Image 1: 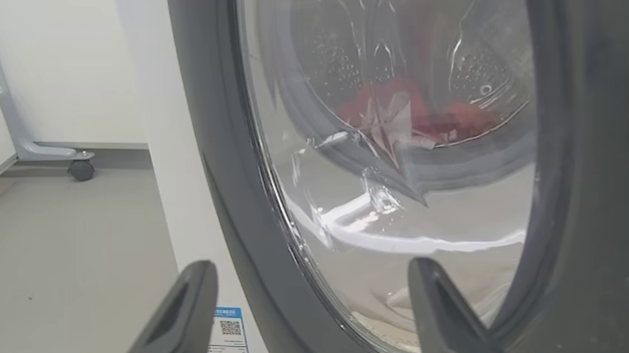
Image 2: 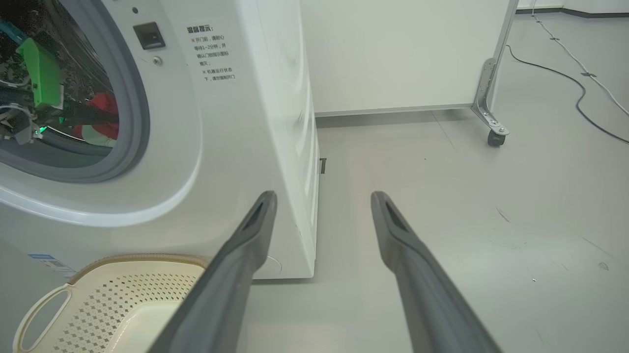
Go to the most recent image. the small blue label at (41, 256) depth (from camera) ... 43 cm
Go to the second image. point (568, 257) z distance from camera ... 44 cm
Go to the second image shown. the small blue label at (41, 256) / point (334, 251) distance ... 56 cm
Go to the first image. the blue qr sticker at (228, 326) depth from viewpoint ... 57 cm
